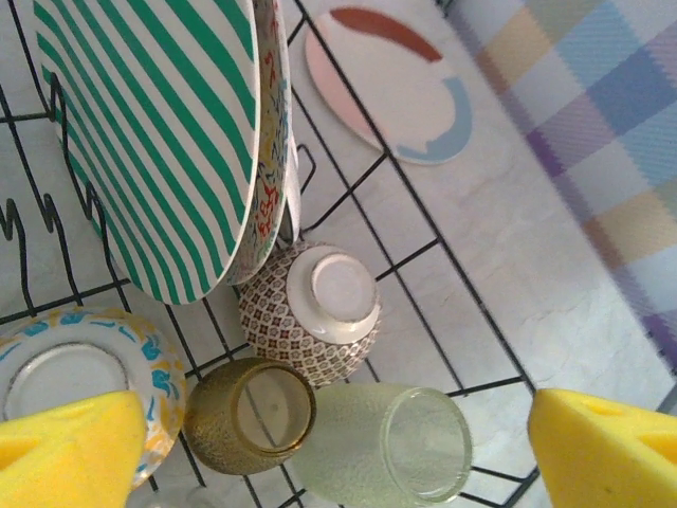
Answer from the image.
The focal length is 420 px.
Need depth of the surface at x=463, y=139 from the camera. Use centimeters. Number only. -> 56.5
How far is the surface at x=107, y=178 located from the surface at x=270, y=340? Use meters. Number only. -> 0.156
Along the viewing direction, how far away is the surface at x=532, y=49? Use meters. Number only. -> 0.671
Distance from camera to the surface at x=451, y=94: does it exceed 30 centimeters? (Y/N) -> Y.
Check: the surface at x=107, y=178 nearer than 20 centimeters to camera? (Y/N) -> N.
